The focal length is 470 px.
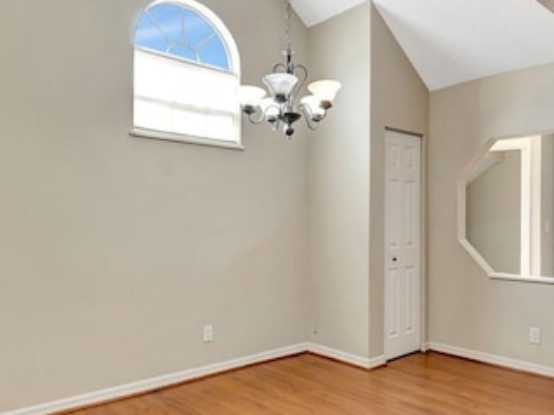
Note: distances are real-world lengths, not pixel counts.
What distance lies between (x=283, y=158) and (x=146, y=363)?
85.3 inches

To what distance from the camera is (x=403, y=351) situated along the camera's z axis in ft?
14.4

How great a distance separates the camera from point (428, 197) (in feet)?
15.4

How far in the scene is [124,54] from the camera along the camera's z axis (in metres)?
3.58

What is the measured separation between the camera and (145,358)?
3.55 metres

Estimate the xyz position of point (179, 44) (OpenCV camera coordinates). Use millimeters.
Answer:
(-797, -1333, 4011)

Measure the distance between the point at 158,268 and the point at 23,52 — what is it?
1.71 m

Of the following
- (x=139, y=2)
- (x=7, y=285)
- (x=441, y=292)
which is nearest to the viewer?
(x=7, y=285)

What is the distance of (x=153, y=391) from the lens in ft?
11.6

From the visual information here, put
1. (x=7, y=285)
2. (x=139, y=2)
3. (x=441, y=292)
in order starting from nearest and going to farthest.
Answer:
(x=7, y=285) < (x=139, y=2) < (x=441, y=292)

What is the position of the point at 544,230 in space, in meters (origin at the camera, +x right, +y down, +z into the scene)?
(3.44, 0.30, 5.94)

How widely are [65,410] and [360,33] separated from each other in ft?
12.4

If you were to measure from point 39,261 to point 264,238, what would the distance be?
6.16 feet

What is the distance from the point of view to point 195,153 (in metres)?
3.89

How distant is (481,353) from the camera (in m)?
4.22

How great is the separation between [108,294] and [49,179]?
89 centimetres

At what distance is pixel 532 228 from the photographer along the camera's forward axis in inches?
231

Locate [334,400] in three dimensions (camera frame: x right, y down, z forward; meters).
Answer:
(0.42, 1.41, 3.33)

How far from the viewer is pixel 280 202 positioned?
4442 mm

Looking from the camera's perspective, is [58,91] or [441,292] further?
[441,292]

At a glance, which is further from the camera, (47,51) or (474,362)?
(474,362)

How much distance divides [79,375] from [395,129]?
332 cm
